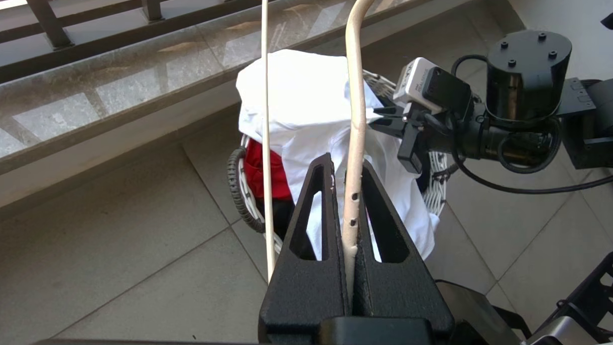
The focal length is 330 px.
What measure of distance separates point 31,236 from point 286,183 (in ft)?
1.787

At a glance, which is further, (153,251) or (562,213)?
(562,213)

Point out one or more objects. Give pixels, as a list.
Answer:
- cream wire hanger (358,93)

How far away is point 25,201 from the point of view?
2.005 feet

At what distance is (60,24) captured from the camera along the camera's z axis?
40.7 cm

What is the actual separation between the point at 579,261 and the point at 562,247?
9.7 centimetres

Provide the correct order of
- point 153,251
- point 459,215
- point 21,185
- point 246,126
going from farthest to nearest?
1. point 459,215
2. point 153,251
3. point 21,185
4. point 246,126

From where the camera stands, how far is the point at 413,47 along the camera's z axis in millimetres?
1112

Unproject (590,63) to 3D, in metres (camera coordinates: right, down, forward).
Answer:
(1.016, -0.392, 1.154)

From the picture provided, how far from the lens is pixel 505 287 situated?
103.2 centimetres

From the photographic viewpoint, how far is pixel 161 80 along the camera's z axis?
529 mm

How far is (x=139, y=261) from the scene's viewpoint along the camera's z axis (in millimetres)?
699

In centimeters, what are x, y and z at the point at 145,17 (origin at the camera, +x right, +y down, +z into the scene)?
(-23.6, -22.8, 48.3)

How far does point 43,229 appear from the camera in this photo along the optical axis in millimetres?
653

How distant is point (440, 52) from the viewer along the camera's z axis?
1159mm

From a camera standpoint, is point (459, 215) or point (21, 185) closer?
point (21, 185)

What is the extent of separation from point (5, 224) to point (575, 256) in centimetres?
168.7

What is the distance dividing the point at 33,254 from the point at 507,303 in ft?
4.148
